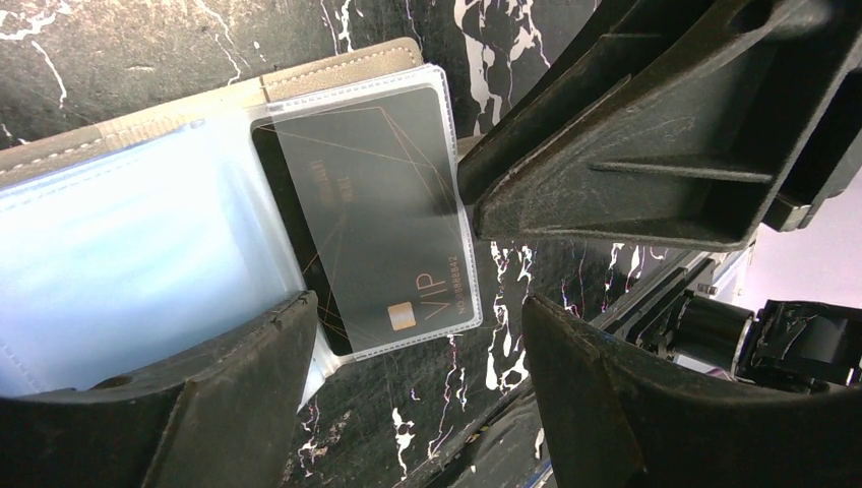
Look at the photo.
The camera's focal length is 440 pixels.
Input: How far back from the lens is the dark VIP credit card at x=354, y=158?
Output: 5.2 inches
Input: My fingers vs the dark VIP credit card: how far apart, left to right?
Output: 0.7 inches left
